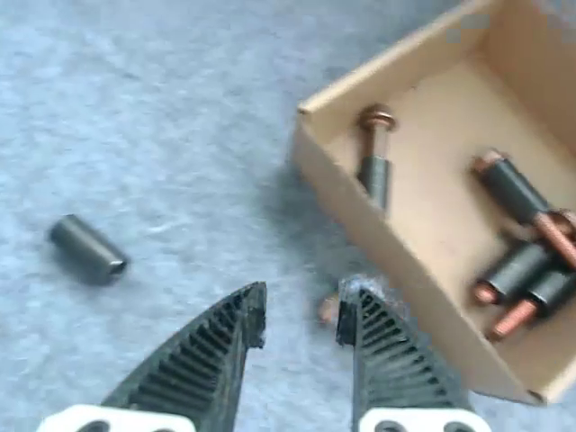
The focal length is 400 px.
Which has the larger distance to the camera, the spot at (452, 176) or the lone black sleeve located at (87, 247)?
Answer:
the spot at (452, 176)
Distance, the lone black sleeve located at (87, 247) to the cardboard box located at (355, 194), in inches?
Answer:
4.8 in
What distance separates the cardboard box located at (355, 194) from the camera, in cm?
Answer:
18.0 cm
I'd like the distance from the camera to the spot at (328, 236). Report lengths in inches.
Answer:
8.5 in
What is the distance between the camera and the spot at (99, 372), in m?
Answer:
0.183 m
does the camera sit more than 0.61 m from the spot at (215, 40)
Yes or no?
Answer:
no
